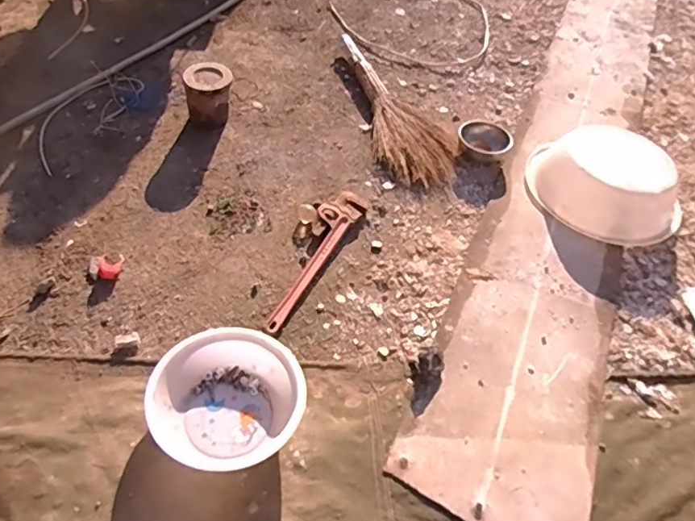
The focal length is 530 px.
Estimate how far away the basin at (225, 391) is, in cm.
91.2
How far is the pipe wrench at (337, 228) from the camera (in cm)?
117.9
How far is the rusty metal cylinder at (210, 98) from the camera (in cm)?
146.2
